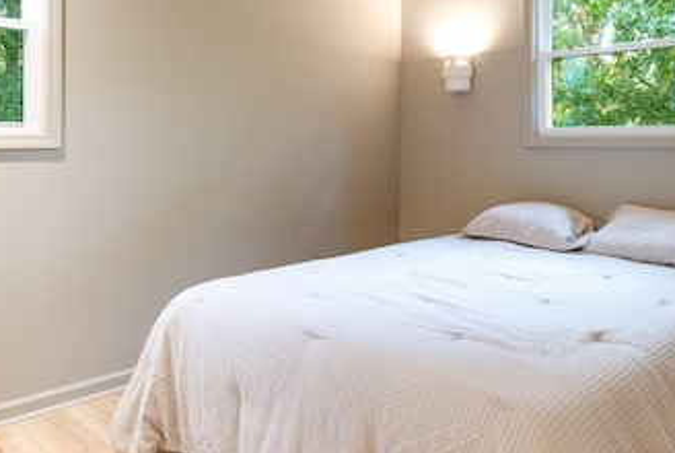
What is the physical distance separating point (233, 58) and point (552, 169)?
73.9 inches

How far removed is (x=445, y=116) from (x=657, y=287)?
193cm

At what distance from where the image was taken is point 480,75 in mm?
3536

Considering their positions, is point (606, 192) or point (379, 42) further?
point (379, 42)

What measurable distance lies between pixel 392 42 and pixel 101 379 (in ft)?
8.68

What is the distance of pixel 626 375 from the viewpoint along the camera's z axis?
1.44m

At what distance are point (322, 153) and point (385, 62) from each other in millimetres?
835

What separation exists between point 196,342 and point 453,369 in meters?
0.94

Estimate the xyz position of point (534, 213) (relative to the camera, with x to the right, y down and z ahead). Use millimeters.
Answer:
(1022, -79, 3045)

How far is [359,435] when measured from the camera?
5.01ft

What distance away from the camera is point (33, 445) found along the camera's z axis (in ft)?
8.15

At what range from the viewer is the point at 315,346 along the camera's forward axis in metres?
1.70

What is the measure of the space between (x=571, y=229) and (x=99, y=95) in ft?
7.65

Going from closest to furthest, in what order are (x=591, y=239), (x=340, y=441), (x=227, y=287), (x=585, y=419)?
1. (x=585, y=419)
2. (x=340, y=441)
3. (x=227, y=287)
4. (x=591, y=239)

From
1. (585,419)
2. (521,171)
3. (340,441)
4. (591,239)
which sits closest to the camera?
(585,419)

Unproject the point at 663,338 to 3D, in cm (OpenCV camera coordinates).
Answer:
(90, 30, 165)

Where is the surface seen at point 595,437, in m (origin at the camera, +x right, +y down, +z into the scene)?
(0.53, 0.42, 1.27)

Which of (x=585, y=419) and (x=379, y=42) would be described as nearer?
(x=585, y=419)

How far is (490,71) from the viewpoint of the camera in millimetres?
3485

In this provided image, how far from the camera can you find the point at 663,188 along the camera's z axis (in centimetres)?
288

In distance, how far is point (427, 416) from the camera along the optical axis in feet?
4.61

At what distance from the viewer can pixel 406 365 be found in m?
1.52

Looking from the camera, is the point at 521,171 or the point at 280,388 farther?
the point at 521,171
